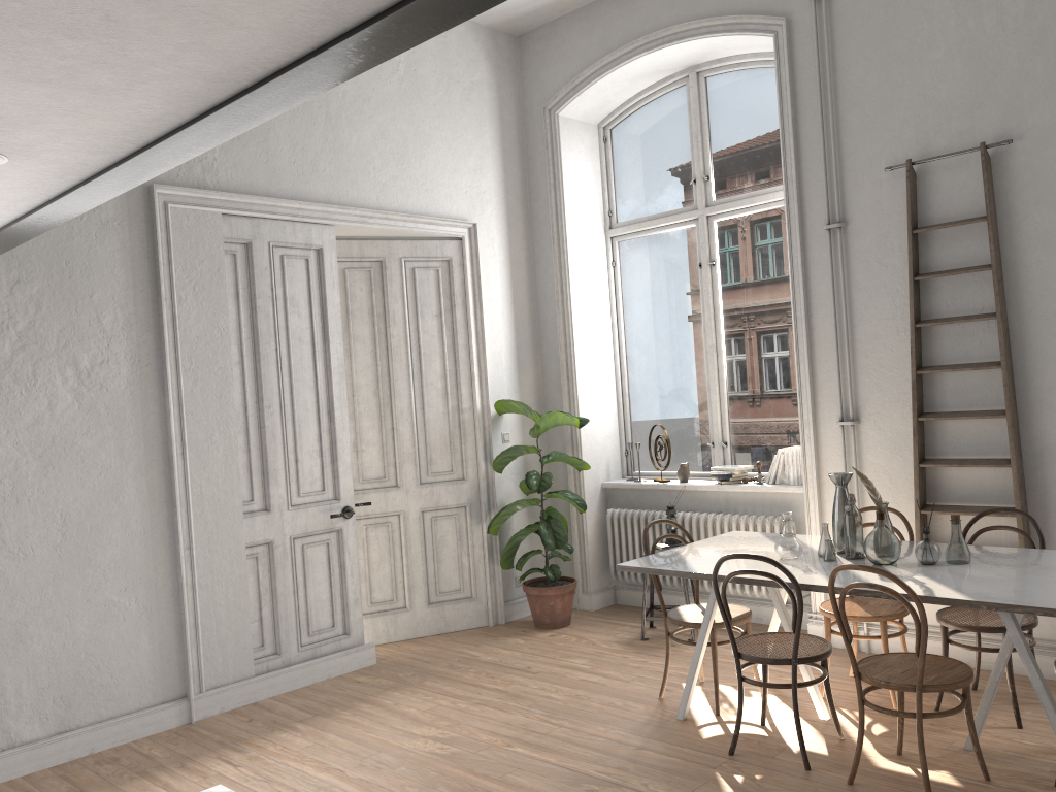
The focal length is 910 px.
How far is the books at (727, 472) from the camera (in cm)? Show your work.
Edge pixels: (711, 472), (747, 472)
Physical size ≈ 25.3 cm
Size in pixels = 747 − 711 = 36 px
Depth = focal length × physical size ÷ size in pixels = 910 × 25.3 ÷ 36 = 639.5 cm
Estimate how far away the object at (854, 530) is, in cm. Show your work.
Edge pixels: (849, 494), (854, 559)
Physical size ≈ 30.3 cm
Size in pixels = √((854 − 849)² + (559 − 494)²) = 65 px
Depth = focal length × physical size ÷ size in pixels = 910 × 30.3 ÷ 65 = 424.2 cm
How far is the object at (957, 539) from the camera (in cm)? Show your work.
Edge pixels: (958, 514), (958, 564)
Physical size ≈ 22.1 cm
Size in pixels = 564 − 514 = 50 px
Depth = focal length × physical size ÷ size in pixels = 910 × 22.1 ÷ 50 = 402.2 cm
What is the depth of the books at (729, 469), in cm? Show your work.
Edge pixels: (710, 469), (753, 469)
Physical size ≈ 30.2 cm
Size in pixels = 753 − 710 = 43 px
Depth = focal length × physical size ÷ size in pixels = 910 × 30.2 ÷ 43 = 639.1 cm
